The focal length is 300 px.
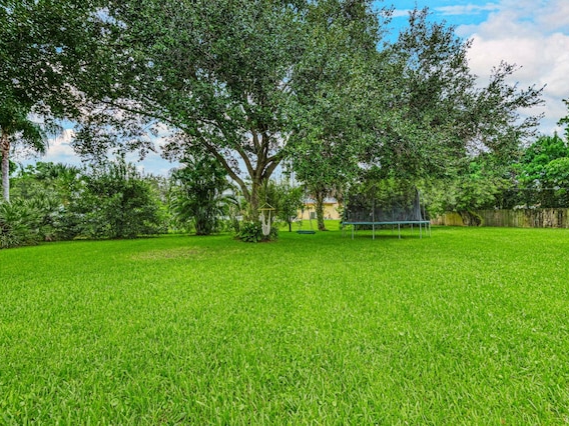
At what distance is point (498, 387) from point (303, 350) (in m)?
1.02

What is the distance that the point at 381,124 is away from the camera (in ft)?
19.5

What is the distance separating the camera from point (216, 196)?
13074 millimetres

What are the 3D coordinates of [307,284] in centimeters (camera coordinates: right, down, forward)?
(28, 86, 362)

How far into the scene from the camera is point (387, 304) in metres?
2.71

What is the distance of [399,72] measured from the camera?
7364mm

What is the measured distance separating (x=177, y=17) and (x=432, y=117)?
6239 millimetres

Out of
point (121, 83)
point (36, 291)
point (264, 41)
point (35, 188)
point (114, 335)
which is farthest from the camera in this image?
point (35, 188)

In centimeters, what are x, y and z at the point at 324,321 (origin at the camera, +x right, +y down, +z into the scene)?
(31, 85, 235)

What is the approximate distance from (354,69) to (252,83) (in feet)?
6.70

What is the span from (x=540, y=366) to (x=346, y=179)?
17.2ft

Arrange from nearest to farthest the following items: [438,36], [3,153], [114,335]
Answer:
1. [114,335]
2. [438,36]
3. [3,153]

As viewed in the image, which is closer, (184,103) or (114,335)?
(114,335)

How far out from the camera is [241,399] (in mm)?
1412

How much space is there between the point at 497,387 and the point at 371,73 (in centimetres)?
671

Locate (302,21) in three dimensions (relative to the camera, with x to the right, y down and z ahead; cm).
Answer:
(38, -408, 639)

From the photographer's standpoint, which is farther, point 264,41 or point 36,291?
point 264,41

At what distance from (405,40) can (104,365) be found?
951cm

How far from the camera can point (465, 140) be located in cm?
856

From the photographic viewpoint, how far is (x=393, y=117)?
5.99 meters

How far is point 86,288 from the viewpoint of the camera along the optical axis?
12.1ft

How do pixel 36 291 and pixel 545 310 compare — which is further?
pixel 36 291

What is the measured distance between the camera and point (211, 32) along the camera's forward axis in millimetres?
5619
